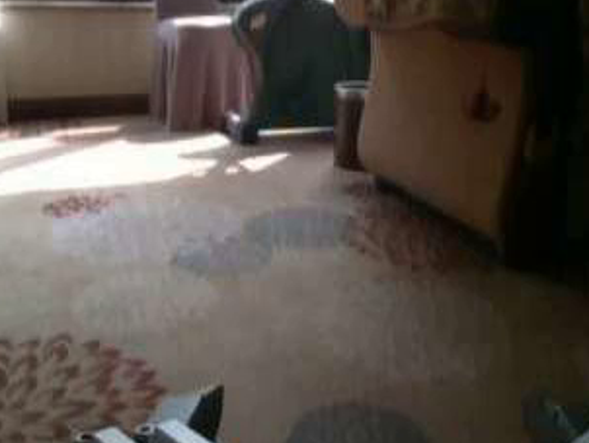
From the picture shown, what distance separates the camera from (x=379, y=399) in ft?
3.794

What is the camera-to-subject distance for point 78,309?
4.885 ft

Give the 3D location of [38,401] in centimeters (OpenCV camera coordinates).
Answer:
(-45.1, 23.7, 116.2)

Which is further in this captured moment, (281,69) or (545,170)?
(281,69)

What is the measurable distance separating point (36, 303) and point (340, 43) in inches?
83.13

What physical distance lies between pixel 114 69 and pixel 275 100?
3.585 feet

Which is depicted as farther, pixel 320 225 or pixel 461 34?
pixel 320 225

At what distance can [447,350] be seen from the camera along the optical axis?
1.307 meters

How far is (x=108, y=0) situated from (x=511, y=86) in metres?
2.769

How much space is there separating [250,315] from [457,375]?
0.482 m

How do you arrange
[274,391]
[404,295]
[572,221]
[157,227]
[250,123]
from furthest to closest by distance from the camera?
[250,123] > [157,227] > [572,221] > [404,295] > [274,391]

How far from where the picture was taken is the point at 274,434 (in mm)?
1068

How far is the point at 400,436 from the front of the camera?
1.062 metres

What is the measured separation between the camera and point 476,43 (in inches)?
67.28

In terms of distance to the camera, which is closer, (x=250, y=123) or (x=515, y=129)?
(x=515, y=129)

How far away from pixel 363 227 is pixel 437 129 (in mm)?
324

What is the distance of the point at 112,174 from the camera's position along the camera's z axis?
100.44 inches

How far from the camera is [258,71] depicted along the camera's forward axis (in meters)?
3.161

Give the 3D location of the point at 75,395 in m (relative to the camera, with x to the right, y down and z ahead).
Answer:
(-0.392, 0.233, 1.177)

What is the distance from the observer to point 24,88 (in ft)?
11.645

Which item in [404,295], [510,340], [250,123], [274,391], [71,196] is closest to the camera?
[274,391]

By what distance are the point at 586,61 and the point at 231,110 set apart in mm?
2098

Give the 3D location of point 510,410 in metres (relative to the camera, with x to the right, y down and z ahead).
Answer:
(0.388, 0.254, 1.118)
